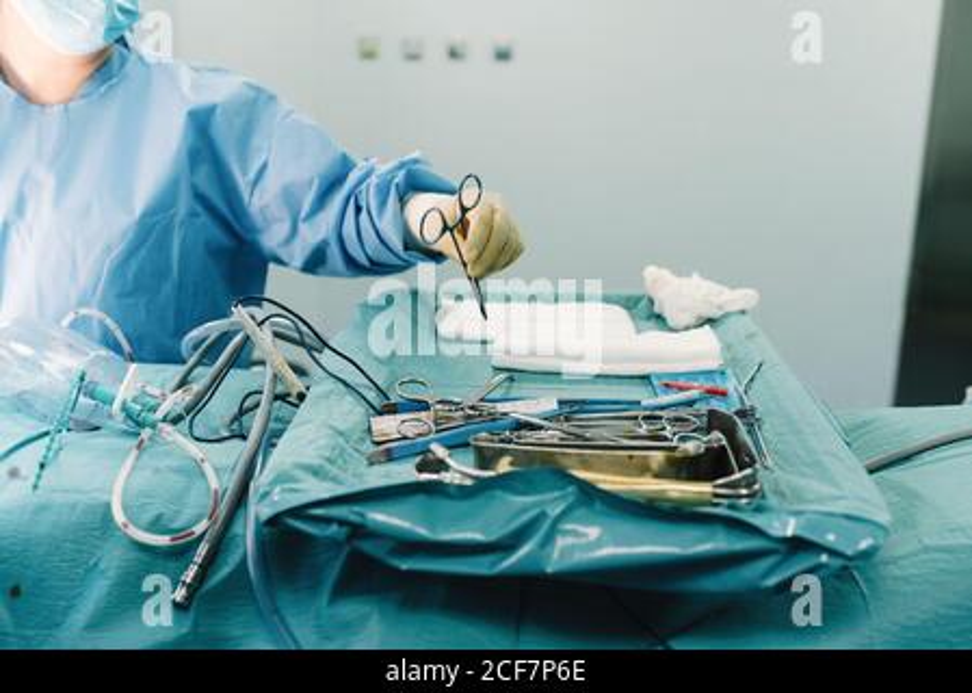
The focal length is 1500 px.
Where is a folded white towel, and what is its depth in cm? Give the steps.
Pixel: (579, 341)
Edges: (438, 323), (721, 356)
Span in pixels = √((721 - 438)² + (356 - 323)²) = 285 px
Physical span ≈ 32.4 cm
Distance = focal length · physical span / span in pixels = 1500 · 32.4 / 285 = 170.5 cm
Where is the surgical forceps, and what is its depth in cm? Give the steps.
Pixel: (451, 230)
Edges: (464, 178), (483, 319)
Span in pixels = √((483 - 464)² + (319 - 178)²) = 142 px
Physical span ≈ 15.5 cm
Distance = focal length · physical span / span in pixels = 1500 · 15.5 / 142 = 163.7 cm
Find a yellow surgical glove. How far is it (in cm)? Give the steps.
Pixel: (477, 232)
Edges: (405, 204), (522, 252)
Span in pixels = √((522 - 405)² + (252 - 204)²) = 126 px
Physical span ≈ 13.5 cm
Distance = focal length · physical span / span in pixels = 1500 · 13.5 / 126 = 160.7 cm
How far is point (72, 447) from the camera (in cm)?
146.6
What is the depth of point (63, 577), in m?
1.351
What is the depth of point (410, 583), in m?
1.325
